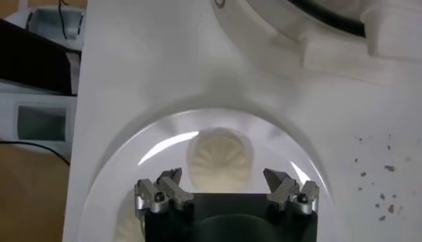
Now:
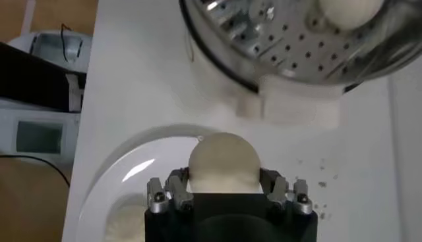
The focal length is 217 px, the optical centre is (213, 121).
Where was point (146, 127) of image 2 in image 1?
[163, 99]
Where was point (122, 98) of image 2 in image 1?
[131, 61]
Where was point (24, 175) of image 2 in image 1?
[30, 165]
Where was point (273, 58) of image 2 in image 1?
out of view
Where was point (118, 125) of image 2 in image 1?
[127, 96]
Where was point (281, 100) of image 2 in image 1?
[415, 17]
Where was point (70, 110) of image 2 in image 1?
[72, 93]
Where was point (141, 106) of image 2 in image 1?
[155, 71]
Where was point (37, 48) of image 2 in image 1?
[33, 27]
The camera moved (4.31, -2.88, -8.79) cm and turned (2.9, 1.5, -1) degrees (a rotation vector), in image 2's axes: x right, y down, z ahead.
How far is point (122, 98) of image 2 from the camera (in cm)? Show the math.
Same point in image 1: (131, 61)
Lens distortion: small
Without the rotation = (131, 61) rotated by (-2.9, -1.5, 1) degrees = (127, 71)
Disparity in y = 71 - 98 = -27 px
Pixels from centre = 71 - 121 = -50 px
Depth = (focal length × move down - pixels from centre × move ahead) / disparity = (217 × (-2.88) - (-50) × (-8.79)) / (-27) = (-624.96 - 439.5) / (-27) = -1064.46 / (-27) = 39.4 cm
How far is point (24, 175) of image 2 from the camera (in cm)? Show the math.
Same point in image 1: (30, 165)
Lens distortion: small
Without the rotation = (30, 165) rotated by (-2.9, -1.5, 1) degrees = (17, 174)
Disparity in x = 17 - 24 = -7 px, too small to triangulate
Estimated depth ≈ 107.9 cm
